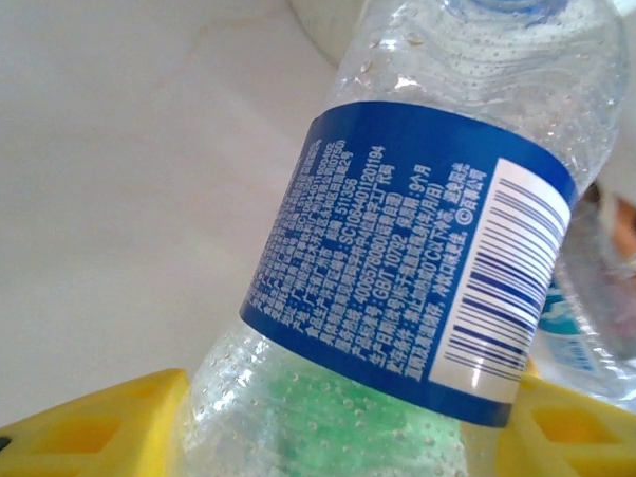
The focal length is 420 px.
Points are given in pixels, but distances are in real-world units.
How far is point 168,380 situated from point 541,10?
0.12 meters

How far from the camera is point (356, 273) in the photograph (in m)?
0.07

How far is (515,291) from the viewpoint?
6.6 centimetres

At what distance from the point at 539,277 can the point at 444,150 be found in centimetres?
2.7

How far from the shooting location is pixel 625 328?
25.3cm

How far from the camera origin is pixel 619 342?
0.821 feet

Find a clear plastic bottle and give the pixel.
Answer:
(424, 257)

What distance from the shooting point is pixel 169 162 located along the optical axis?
0.812ft

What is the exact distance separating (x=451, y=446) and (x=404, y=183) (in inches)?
1.71

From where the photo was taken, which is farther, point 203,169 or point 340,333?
point 203,169

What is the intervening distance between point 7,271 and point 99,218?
0.173ft

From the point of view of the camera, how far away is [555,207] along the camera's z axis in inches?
2.72

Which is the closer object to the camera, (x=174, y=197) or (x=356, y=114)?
(x=356, y=114)

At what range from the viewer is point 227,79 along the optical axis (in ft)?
0.86

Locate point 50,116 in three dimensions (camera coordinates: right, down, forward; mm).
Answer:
(-153, -69, 235)

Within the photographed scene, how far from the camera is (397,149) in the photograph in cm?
6.7

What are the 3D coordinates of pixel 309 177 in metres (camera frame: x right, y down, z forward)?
(-0.002, -0.011, 0.077)

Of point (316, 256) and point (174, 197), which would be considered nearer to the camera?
point (316, 256)
